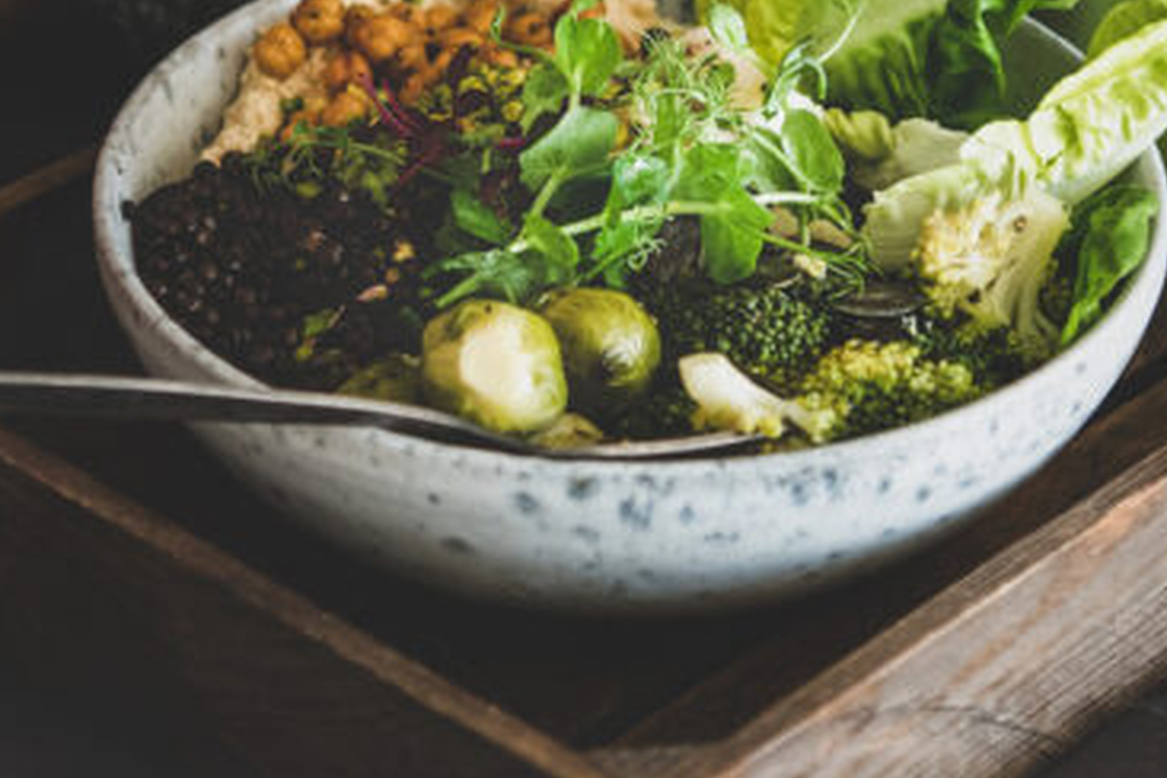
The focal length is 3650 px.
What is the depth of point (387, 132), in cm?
74.3
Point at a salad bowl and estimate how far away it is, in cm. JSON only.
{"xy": [585, 492], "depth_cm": 65.7}
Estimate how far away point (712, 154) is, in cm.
71.2
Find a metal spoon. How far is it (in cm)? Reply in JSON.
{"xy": [202, 409], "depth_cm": 66.5}
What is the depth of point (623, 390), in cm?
68.6
